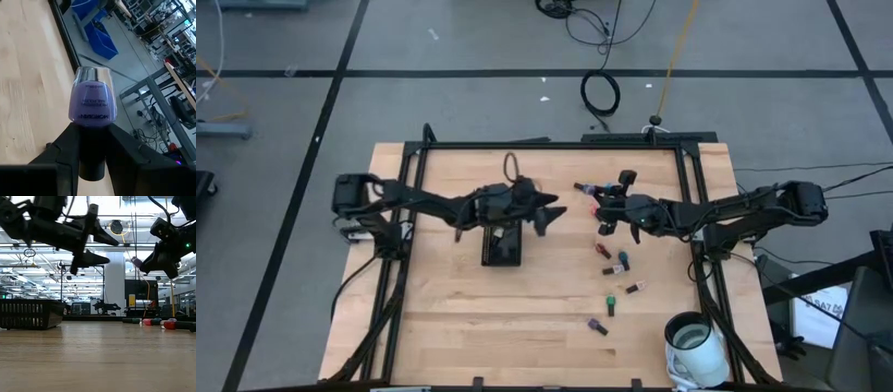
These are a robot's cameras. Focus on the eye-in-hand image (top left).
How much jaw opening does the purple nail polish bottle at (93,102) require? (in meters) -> 0.024 m.
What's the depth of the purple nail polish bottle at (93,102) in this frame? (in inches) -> 3.5 in.
